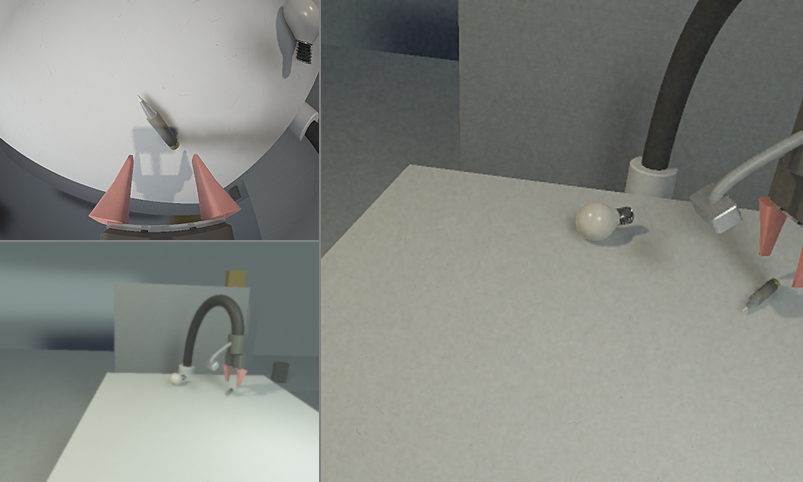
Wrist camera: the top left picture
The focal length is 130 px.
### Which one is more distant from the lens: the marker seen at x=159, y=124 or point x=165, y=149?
point x=165, y=149

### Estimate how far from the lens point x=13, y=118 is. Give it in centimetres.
15.1 cm

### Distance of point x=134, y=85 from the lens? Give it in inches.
5.2 in

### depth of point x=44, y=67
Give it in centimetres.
10.7 cm

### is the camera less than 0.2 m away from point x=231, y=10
yes

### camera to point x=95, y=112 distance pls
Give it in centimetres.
15.0 cm

